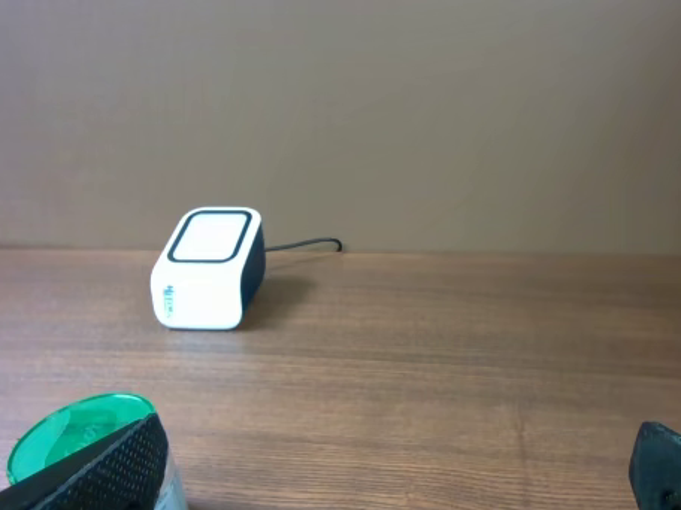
The side offset from the fingertips to the small white scanner works out to 0.185 metres left.
The straight-line distance between the gripper tips and the green-lidded jar is 0.225 metres.
The fingertips would come level with the small white scanner after a forward move of 0.351 metres.
